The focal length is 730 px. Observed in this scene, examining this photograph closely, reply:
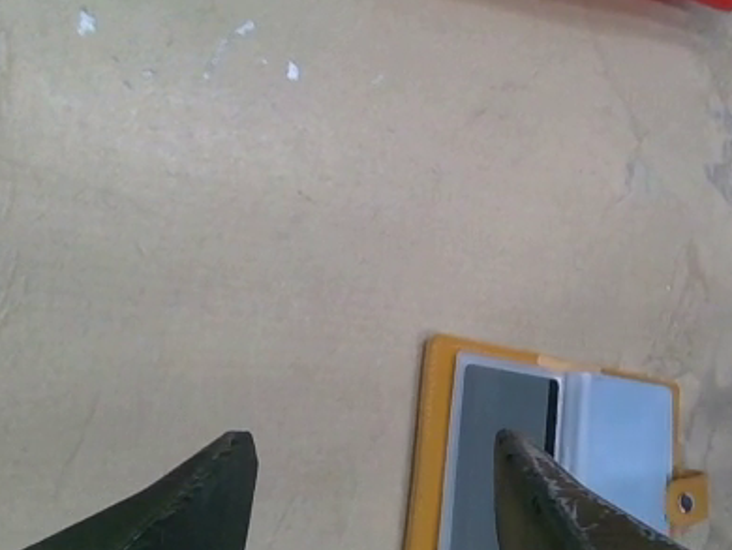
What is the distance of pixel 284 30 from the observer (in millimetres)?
277

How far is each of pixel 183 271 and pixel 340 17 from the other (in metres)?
0.120

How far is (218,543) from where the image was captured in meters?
0.114

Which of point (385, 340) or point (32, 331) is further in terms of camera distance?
point (385, 340)

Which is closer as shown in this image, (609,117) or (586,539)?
(586,539)

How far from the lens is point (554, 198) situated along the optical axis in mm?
338

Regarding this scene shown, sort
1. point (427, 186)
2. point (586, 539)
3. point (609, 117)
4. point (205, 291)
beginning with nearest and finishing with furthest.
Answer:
point (586, 539) < point (205, 291) < point (427, 186) < point (609, 117)

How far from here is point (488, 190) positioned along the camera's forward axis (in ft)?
1.041

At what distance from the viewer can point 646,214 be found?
0.371 meters

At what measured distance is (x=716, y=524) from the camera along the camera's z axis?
1.206 feet

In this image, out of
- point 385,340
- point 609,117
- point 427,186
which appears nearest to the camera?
point 385,340

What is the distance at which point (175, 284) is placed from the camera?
242 mm

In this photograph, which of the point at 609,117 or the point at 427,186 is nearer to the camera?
the point at 427,186

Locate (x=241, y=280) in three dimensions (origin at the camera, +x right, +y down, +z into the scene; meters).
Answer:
(-0.042, 0.002, 0.254)

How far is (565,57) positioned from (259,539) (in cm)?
26.1

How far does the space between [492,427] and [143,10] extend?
7.78 inches

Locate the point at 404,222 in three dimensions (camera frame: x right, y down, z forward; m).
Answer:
(0.016, -0.020, 0.292)

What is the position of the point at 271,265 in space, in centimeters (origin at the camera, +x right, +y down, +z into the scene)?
(-3.3, -0.3, 26.0)

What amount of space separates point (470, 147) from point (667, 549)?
0.815 feet

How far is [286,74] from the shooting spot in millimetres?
275

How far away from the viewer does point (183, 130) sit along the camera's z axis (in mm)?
251

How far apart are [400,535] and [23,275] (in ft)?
0.520
